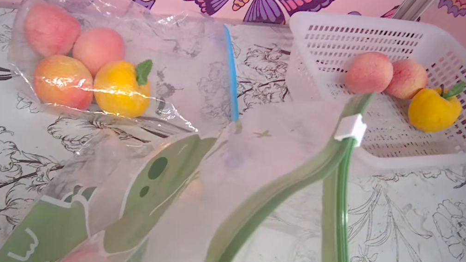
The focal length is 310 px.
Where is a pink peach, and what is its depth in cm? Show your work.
Position in the image: (53, 27)
Endpoints: (37, 52), (61, 8)
Apparent size = sqrt((61 - 37)**2 + (52 - 8)**2) = 50 px
Physical size ~ 6.3 cm
Depth = focal length * physical size / apparent size = 310 * 6.3 / 50 = 39.1 cm
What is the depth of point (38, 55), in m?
0.387
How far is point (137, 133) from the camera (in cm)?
42.9
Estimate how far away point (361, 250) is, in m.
0.421
